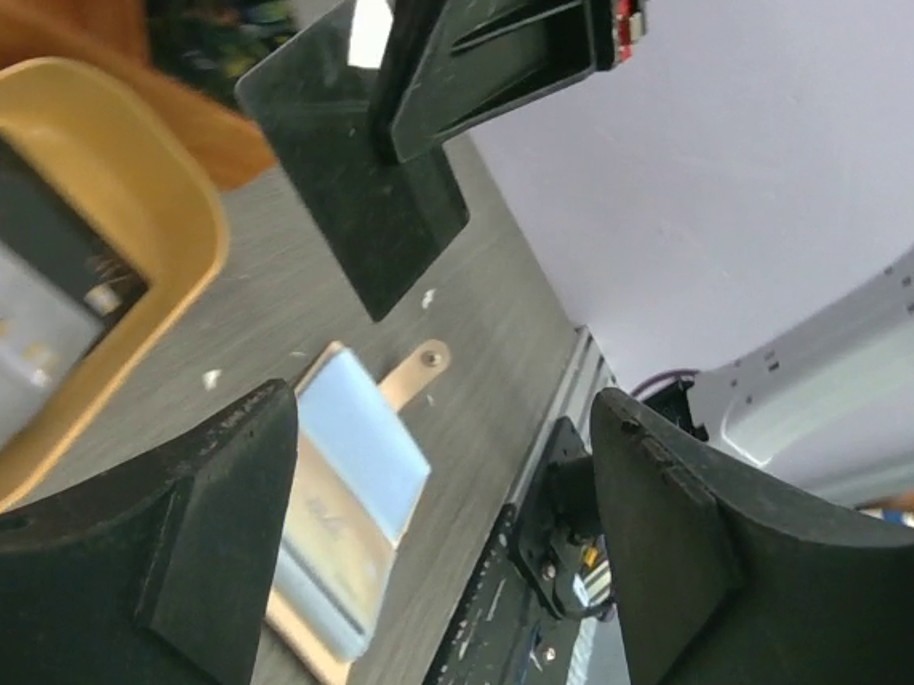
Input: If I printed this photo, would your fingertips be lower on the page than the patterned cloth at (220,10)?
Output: Yes.
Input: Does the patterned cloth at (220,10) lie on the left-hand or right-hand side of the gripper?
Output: Left.
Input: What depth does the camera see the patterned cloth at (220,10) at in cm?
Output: 31.9 cm.
